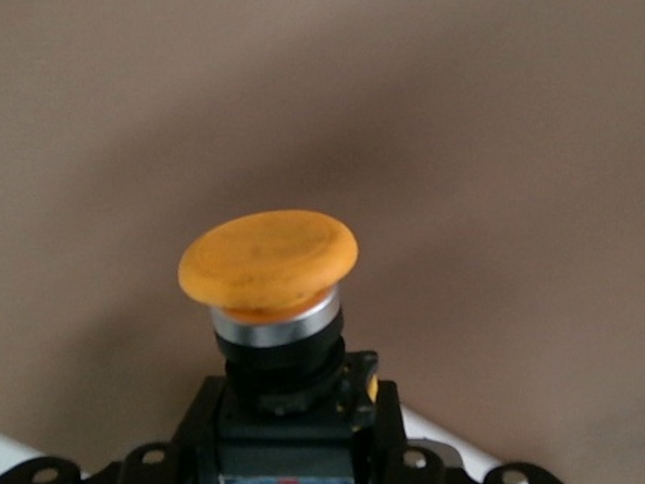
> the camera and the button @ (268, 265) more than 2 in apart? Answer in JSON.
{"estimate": true}
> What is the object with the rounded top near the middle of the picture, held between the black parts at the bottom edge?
a push button
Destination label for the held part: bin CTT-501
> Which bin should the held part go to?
bin CTT-501
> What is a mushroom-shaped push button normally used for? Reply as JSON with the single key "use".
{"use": "pressing by hand to operate or stop a machine"}
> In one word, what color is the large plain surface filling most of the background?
Brown
